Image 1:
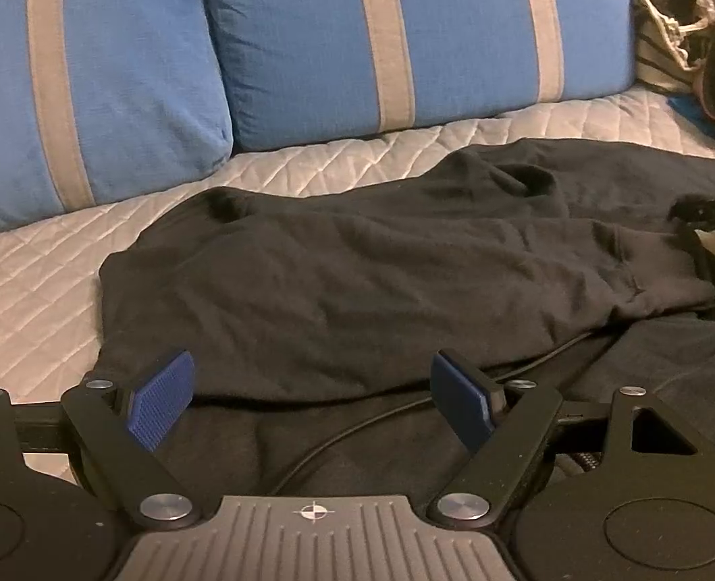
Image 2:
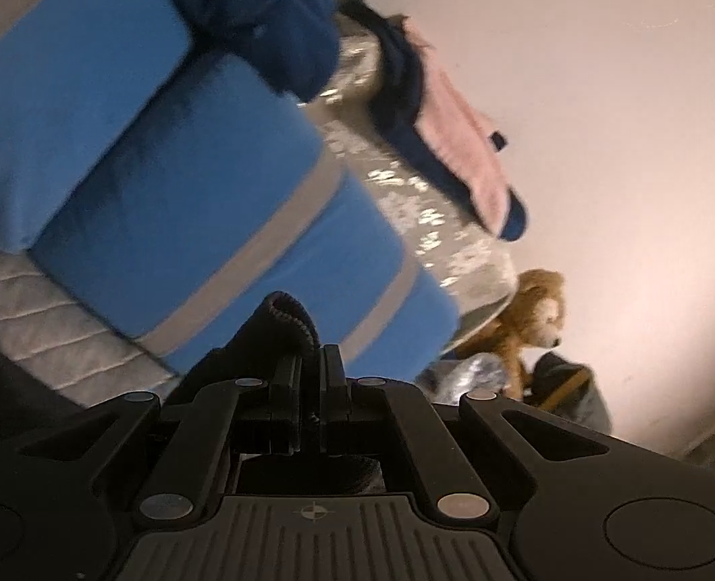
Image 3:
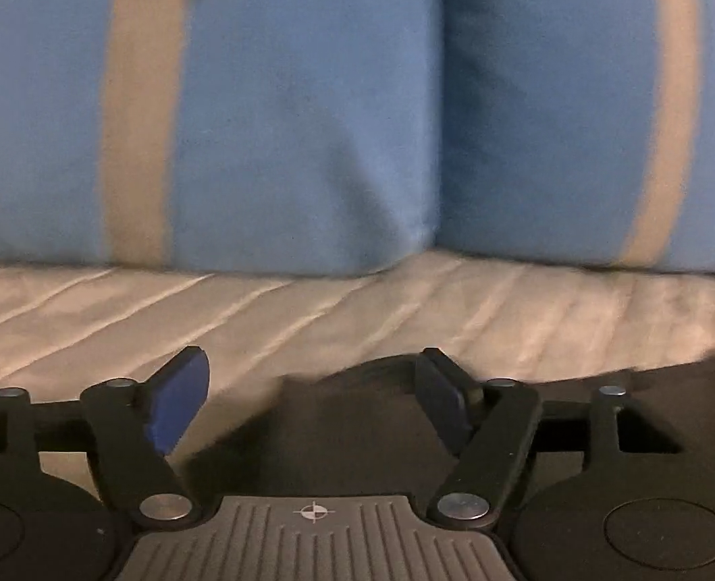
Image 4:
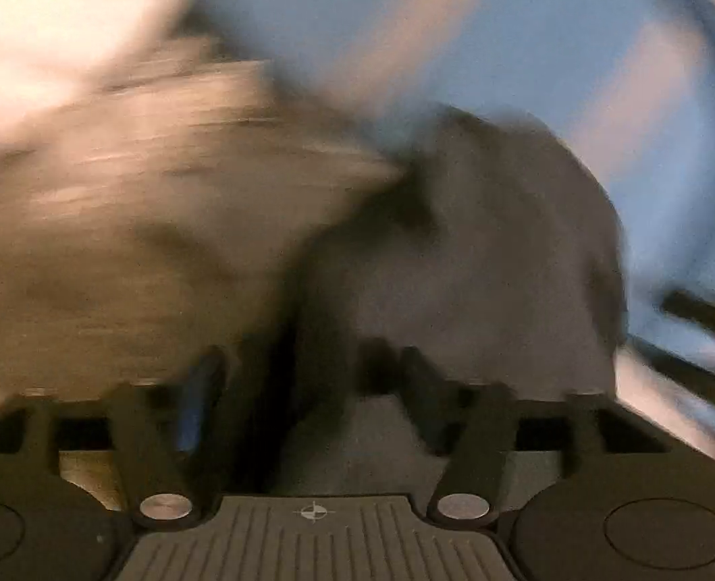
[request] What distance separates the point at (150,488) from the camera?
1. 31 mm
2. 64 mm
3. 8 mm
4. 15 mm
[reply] 2
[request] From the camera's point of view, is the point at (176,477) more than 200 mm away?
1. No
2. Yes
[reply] 1
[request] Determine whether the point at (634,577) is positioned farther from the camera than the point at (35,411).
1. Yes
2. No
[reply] 2
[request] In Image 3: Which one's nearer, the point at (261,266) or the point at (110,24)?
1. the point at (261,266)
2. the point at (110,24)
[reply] 2
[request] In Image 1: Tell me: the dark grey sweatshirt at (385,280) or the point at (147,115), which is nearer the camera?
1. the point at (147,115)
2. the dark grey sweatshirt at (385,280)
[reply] 2
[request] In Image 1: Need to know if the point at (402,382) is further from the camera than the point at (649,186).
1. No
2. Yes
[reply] 1
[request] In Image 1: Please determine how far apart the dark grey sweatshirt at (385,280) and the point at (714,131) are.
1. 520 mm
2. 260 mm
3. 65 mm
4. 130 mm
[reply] 1
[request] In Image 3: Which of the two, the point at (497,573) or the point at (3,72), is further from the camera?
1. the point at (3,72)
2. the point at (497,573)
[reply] 1
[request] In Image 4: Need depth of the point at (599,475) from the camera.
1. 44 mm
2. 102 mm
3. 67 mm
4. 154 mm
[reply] 3
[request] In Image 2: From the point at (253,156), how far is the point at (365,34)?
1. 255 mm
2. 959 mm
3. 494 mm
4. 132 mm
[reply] 1
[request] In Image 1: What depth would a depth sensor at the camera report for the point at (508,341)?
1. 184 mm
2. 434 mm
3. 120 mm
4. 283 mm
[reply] 4
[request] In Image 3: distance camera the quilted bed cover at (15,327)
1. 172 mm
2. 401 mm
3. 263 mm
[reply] 3
